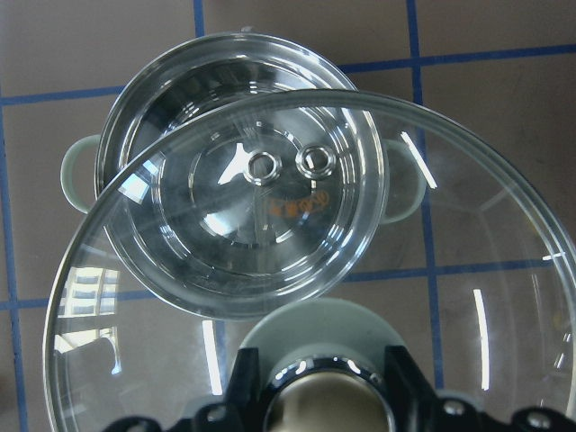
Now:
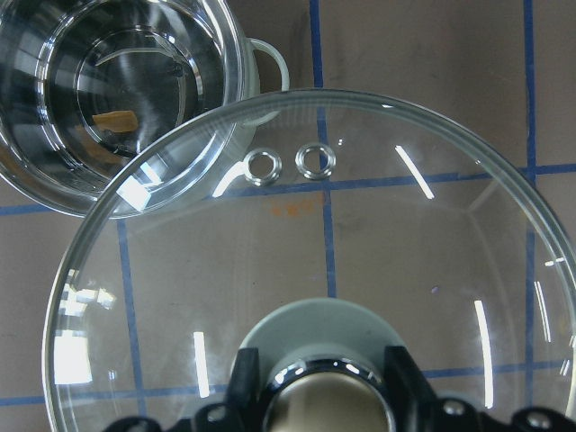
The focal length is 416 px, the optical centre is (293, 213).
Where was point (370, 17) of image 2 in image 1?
[473, 105]
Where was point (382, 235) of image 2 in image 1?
[495, 323]
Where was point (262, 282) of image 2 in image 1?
hidden
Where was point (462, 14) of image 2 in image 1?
[564, 101]
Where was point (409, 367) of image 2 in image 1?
on the gripper
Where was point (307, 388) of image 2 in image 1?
moved
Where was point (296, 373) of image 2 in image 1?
moved
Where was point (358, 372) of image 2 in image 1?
moved
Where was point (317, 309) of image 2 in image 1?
moved
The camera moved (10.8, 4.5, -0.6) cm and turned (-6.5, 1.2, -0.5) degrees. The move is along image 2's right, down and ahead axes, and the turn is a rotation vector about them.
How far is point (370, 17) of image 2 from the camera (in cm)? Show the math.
In image 1: (473, 105)
Lens distortion: small
With the camera's turn undone = (473, 105) rotated by (6.5, -1.2, 0.5) degrees = (470, 56)
Disparity in x = 470 - 370 = 100 px
Pixels from centre = 470 - 293 = 177 px
Depth = (focal length * move right - pixels from centre * move ahead) / disparity = (416 * 10.8 - 177 * (-0.6)) / 100 = (4492.8 - (-106.2)) / 100 = 4599 / 100 = 46.0 cm
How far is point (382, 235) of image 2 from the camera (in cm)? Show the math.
In image 1: (495, 323)
Lens distortion: small
With the camera's turn undone = (495, 323) rotated by (6.5, -1.2, 0.5) degrees = (479, 275)
Disparity in x = 479 - 382 = 97 px
Pixels from centre = 479 - 293 = 186 px
Depth = (focal length * move right - pixels from centre * move ahead) / disparity = (416 * 10.8 - 186 * (-0.6)) / 97 = (4492.8 - (-111.6)) / 97 = 4604.4 / 97 = 47.5 cm
